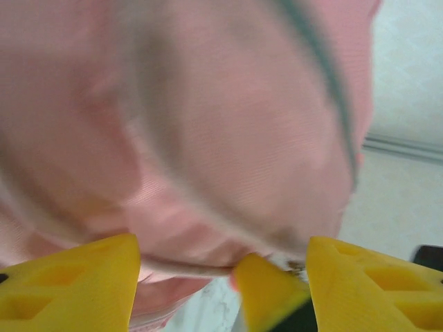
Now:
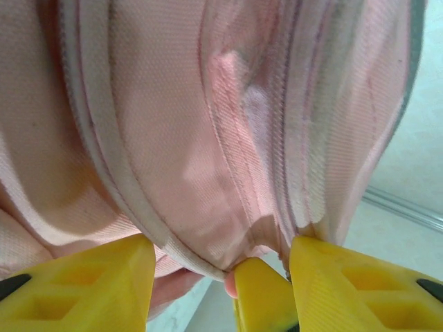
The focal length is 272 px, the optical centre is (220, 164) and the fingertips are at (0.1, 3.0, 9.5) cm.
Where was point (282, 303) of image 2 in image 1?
[281, 297]
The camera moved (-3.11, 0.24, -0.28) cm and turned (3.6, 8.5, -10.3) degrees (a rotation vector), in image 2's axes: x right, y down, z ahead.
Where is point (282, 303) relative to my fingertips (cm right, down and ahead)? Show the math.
Same point in image 1: (281, 297)
Lens distortion: small
With the camera's turn undone = (281, 297) rotated by (-3.6, -8.5, 10.3) degrees = (215, 322)
Shift in x = 215 − 282 = -67 px
Pixels from centre = 215 − 220 = -5 px
Depth = (focal length × move right − pixels from centre × move ahead) / shift = (272 × (-3.11) − (-5) × (-0.28)) / (-67) = (-845.92 − 1.4) / (-67) = -847.32 / (-67) = 12.6 cm
Right of the camera = (x − centre x) × depth / focal length = (282 − 220) × 12.6 / 272 = 2.9 cm
Down from the camera = (y − centre y) × depth / focal length = (303 − 164) × 12.6 / 272 = 6.4 cm
Offset = (right, down, depth) − fingertips = (2.9, 6.4, 12.6) − (0.1, 3.0, 9.5) = (2.8, 3.4, 3.1) cm
Would the fingertips close on that exact spot? no
